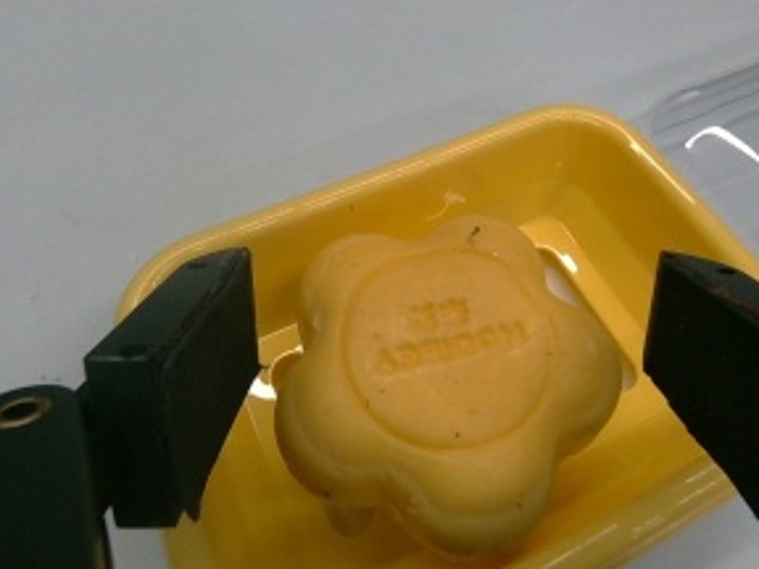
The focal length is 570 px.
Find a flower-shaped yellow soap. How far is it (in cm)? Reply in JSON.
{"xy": [444, 380], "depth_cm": 9.7}
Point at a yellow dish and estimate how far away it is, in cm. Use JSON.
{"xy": [575, 167], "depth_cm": 14.9}
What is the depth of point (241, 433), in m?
0.129
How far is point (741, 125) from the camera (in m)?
0.191
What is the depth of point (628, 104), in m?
0.194
